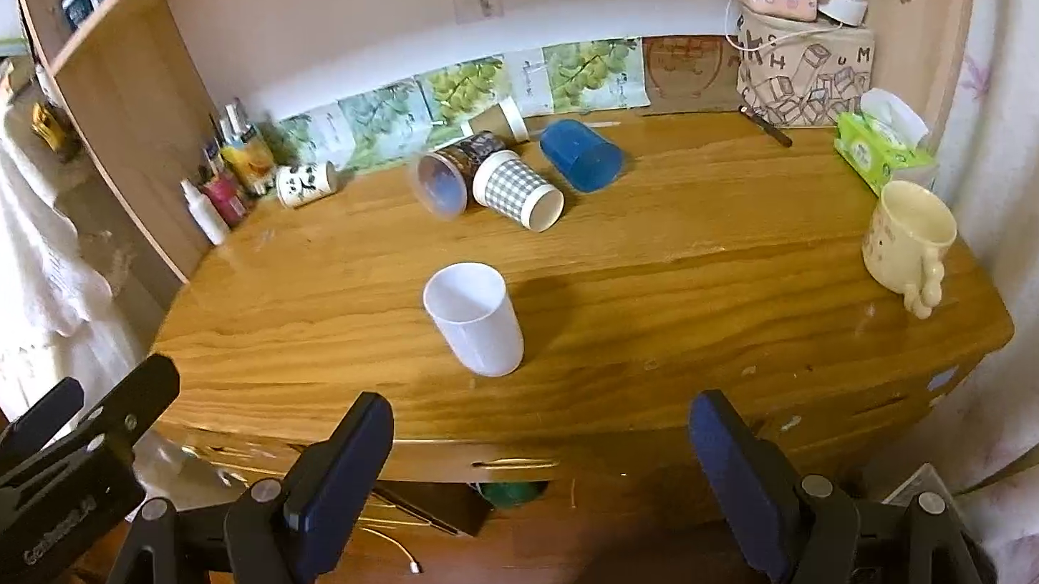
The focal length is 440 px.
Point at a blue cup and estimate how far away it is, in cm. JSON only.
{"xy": [581, 155], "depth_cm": 48.4}
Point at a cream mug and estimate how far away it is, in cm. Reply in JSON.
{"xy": [906, 241], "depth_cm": 30.0}
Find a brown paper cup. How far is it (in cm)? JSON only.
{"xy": [498, 123], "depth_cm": 57.9}
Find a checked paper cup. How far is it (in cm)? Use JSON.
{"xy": [519, 195], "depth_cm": 45.7}
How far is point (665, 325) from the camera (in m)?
0.380
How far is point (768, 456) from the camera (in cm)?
7.9
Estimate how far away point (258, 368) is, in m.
0.425
